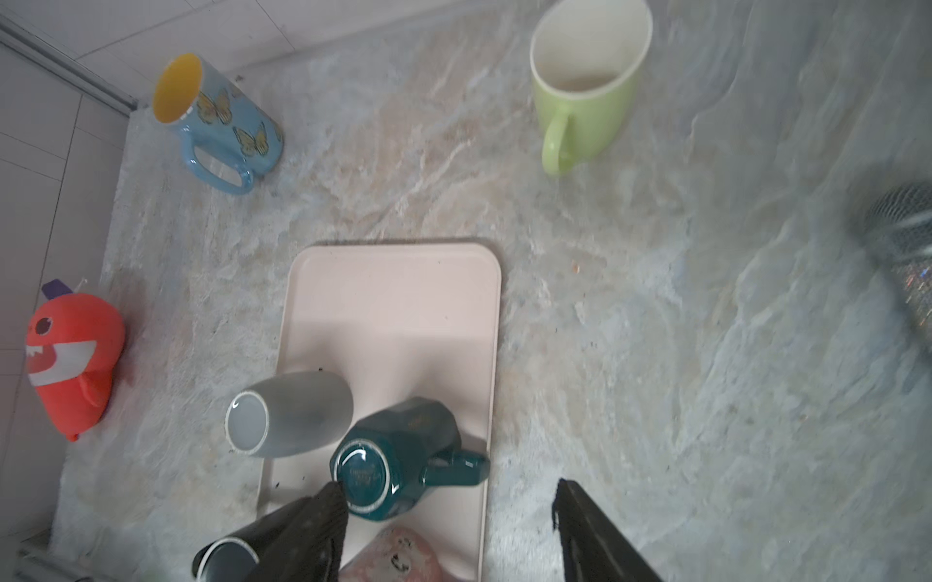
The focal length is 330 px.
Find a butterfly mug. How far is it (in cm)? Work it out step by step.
Position in the image: (205, 110)
Edge pixels: (183, 157), (242, 92)
Span in the image = sqrt((242 - 183)^2 + (157 - 92)^2) = 88 px
Physical span ≈ 9.9 cm
Distance from the camera = focal length * physical span / span in the image = 330 * 9.9 / 88 = 37.1 cm
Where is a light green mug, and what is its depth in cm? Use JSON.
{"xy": [590, 41], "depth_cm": 26.3}
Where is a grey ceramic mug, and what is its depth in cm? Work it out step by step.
Position in the image: (289, 415)
Edge pixels: (279, 375), (298, 453)
Span in the image = sqrt((298 - 279)^2 + (453 - 375)^2) = 80 px
Physical span ≈ 7.3 cm
Distance from the camera = focal length * physical span / span in the image = 330 * 7.3 / 80 = 30.1 cm
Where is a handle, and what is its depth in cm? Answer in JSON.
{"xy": [558, 160], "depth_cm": 25.8}
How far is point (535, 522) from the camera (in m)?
0.300
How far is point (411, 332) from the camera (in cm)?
36.2
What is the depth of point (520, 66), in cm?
37.1
